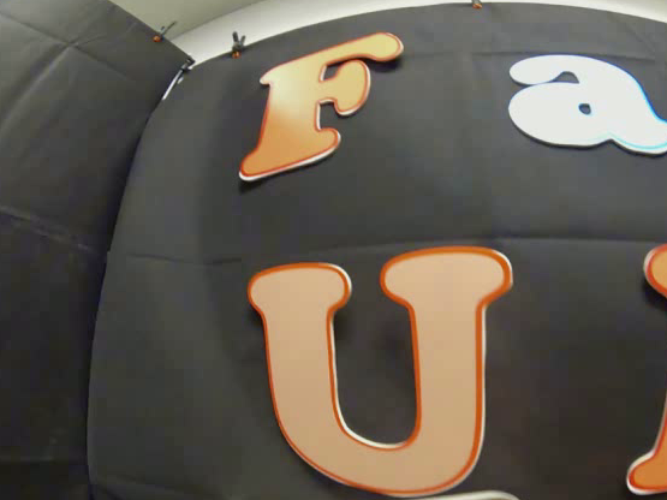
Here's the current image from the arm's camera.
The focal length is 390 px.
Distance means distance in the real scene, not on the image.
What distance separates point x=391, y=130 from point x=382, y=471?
521 millimeters

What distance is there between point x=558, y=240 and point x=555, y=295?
70 millimeters

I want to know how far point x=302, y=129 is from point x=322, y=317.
359 millimeters

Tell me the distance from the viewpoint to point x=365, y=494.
385 millimeters

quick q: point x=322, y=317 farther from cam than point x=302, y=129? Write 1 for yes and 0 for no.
0

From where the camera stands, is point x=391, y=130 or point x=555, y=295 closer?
point x=555, y=295

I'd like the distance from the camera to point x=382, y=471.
378 millimeters

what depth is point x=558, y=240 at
375 millimeters

